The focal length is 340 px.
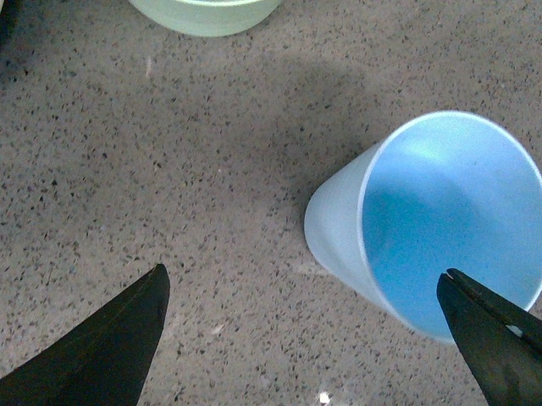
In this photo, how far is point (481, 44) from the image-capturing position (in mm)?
228

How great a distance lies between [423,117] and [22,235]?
6.95 inches

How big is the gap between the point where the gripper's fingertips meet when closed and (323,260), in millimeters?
62

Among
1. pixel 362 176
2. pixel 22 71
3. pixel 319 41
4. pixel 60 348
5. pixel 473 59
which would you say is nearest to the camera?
pixel 60 348

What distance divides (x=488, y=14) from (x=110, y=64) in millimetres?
248

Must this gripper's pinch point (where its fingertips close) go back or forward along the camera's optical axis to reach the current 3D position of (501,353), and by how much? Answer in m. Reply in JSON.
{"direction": "back", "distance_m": 0.024}

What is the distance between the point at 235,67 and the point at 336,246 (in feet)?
0.390

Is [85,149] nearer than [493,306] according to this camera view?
No

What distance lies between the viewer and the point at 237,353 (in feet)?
0.567

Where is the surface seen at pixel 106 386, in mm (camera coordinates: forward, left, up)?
(70, 34, -37)

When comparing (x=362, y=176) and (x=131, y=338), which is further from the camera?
(x=362, y=176)

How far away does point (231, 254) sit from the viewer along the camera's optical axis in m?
0.177

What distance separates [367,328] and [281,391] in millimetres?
58

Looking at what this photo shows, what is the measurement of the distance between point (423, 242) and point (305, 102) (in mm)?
99

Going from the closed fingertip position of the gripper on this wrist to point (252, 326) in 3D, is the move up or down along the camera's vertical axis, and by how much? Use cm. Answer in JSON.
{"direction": "down", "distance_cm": 4.1}

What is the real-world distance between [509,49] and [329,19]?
0.134 meters

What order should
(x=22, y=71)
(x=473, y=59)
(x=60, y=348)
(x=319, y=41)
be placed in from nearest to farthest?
(x=60, y=348) < (x=22, y=71) < (x=319, y=41) < (x=473, y=59)

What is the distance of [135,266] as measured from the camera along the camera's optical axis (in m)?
0.165

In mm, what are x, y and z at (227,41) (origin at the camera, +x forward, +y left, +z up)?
(186, 24, 92)

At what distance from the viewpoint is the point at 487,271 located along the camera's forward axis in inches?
5.22

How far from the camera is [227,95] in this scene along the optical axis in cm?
18.4

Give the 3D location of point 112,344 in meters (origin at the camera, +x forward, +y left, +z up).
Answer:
(0.071, 0.033, -0.029)

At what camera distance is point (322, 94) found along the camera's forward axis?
0.197m

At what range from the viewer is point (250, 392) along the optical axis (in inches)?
6.80

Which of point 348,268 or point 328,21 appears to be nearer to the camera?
point 348,268

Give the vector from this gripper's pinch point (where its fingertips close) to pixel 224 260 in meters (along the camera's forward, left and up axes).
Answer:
(0.074, 0.033, -0.006)

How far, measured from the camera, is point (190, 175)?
0.575 ft
